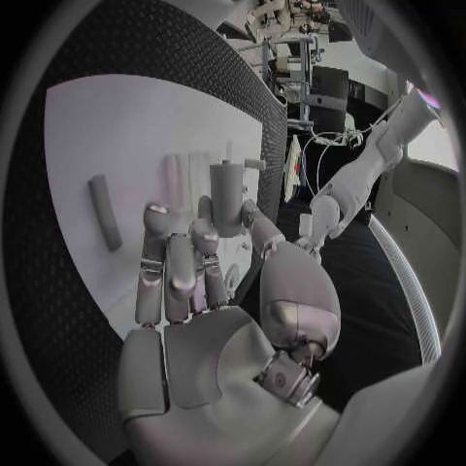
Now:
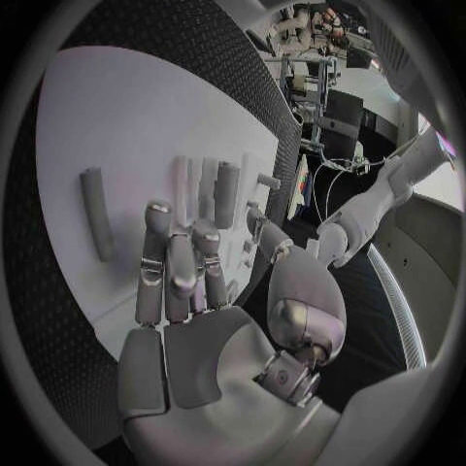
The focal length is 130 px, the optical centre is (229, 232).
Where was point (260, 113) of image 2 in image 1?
[241, 102]
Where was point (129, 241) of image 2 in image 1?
[135, 233]
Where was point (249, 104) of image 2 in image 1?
[231, 97]
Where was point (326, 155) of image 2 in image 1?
[317, 132]
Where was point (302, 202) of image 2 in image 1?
[298, 182]
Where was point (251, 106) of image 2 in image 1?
[233, 99]
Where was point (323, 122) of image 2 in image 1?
[311, 100]
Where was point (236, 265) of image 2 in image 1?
[235, 249]
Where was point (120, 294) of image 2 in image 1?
[130, 283]
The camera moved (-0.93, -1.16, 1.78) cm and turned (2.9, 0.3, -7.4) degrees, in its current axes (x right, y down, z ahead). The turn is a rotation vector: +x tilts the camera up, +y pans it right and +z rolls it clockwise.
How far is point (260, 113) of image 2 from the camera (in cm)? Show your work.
Match in image 1: (241, 102)
Lens distortion: too large to triangulate
Depth by eye ≈ 19.6 cm
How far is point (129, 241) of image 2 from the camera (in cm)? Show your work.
Match in image 1: (135, 233)
Lens distortion: too large to triangulate
Depth by eye ≈ 9.2 cm
